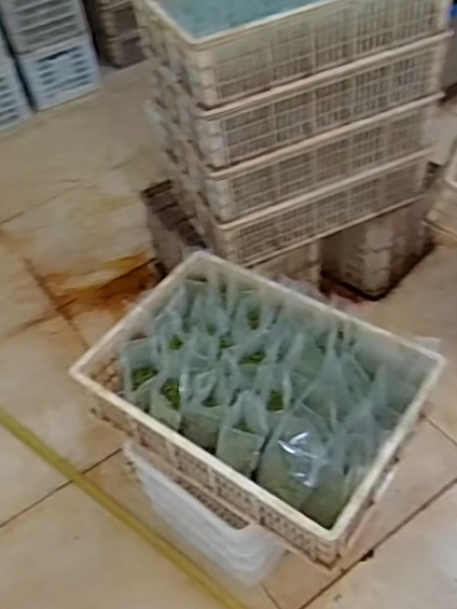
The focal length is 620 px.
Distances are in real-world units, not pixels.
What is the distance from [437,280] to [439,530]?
0.770 metres

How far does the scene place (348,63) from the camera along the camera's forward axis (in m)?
1.351

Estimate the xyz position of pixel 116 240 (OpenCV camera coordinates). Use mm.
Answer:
(-384, -219, 2139)

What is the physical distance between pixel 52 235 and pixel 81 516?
1137 mm

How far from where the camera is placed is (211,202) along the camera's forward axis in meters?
1.493

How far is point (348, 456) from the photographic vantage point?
1.111 m

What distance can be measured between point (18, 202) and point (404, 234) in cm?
159.7

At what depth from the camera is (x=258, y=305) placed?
4.339 feet

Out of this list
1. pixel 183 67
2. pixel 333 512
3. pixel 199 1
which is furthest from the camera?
pixel 199 1

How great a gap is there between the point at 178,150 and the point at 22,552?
105.6cm

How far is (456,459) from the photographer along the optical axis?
1.573 metres

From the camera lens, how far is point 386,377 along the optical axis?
115.7 centimetres

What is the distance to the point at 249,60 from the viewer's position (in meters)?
1.270

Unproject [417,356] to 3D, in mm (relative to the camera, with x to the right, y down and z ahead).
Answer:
(367, 100, 1216)

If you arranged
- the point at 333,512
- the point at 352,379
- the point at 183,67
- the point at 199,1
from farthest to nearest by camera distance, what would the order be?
the point at 199,1
the point at 183,67
the point at 352,379
the point at 333,512

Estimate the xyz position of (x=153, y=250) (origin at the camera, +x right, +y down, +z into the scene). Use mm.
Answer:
(-244, -176, 2028)

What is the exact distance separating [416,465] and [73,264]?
1275 millimetres

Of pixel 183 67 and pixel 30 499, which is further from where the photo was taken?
pixel 30 499

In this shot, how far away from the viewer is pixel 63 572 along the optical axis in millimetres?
1395

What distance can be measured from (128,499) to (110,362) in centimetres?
50.3

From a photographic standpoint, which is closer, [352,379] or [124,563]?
[352,379]

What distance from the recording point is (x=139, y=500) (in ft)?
5.340

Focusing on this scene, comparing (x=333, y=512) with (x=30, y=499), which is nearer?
(x=333, y=512)
